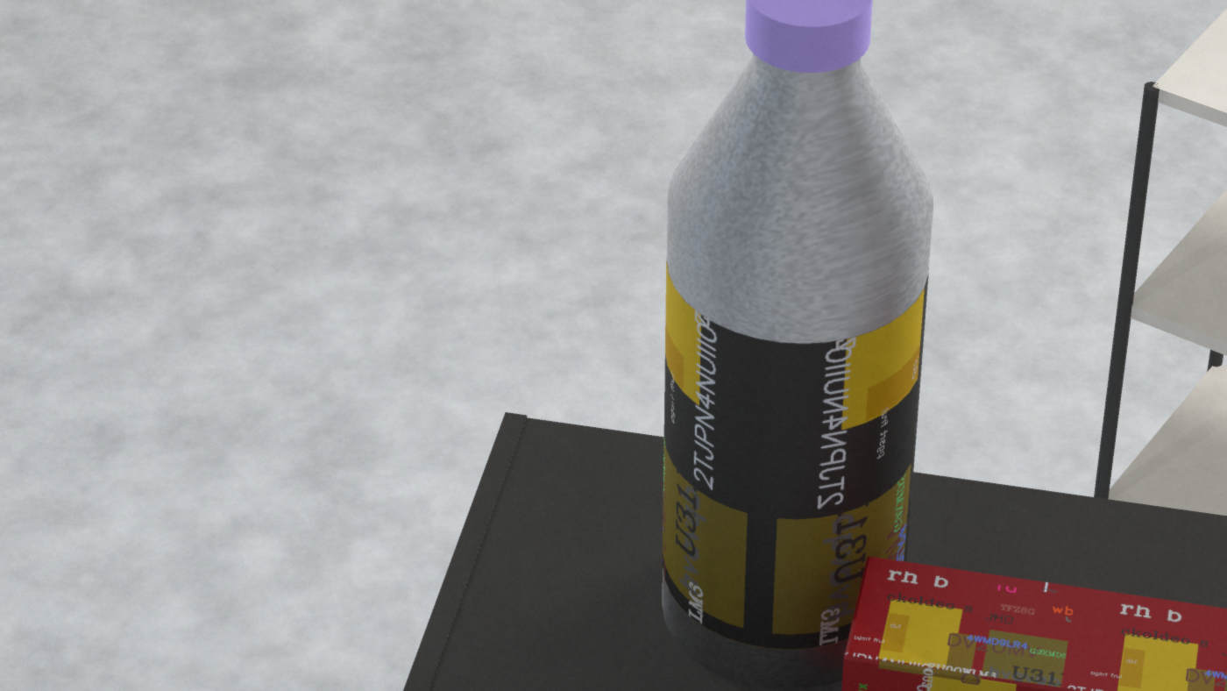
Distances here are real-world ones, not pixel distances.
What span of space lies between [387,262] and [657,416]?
1.136 feet

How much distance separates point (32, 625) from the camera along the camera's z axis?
9.381 ft

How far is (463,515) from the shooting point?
9.737ft

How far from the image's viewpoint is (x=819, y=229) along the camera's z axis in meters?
0.804

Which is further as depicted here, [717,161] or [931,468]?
[931,468]

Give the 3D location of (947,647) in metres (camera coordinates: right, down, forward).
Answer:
(0.084, 0.076, 0.839)

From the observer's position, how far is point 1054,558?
934 millimetres

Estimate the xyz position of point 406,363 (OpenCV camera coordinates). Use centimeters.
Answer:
(-19.4, 1.7, 313.0)

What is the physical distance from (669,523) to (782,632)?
4.1 cm

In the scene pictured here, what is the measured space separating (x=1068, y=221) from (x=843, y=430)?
8.189 ft

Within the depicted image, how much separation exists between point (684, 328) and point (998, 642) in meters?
0.111

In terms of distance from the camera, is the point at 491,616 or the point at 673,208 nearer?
the point at 673,208

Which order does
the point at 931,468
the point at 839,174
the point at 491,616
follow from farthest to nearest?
the point at 931,468 > the point at 491,616 > the point at 839,174

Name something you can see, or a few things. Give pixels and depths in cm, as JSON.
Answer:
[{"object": "bottle", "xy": [790, 352], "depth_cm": 82.1}]

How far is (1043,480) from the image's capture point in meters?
3.004

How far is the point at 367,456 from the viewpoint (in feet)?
9.936

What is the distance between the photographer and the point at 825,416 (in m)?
0.834

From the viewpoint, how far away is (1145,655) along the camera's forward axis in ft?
2.747
